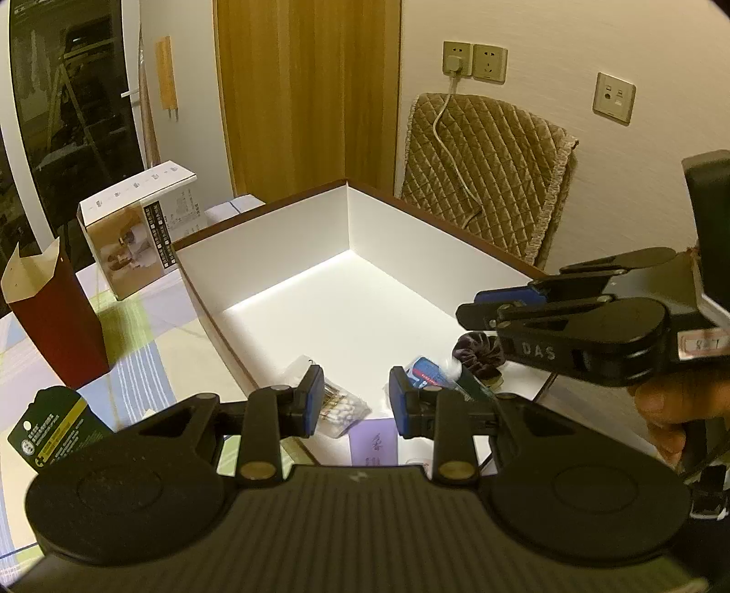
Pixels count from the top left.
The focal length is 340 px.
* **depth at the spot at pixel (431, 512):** 4.9 centimetres.
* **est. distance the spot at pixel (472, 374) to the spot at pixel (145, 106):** 137.1 centimetres.
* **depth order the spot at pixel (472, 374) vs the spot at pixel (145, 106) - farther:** The spot at pixel (145, 106).
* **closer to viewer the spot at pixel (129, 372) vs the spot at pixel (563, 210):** The spot at pixel (129, 372).
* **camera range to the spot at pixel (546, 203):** 59.7 centimetres.
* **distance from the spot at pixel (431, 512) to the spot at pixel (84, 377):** 42.2 centimetres.
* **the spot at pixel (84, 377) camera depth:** 29.6 centimetres.
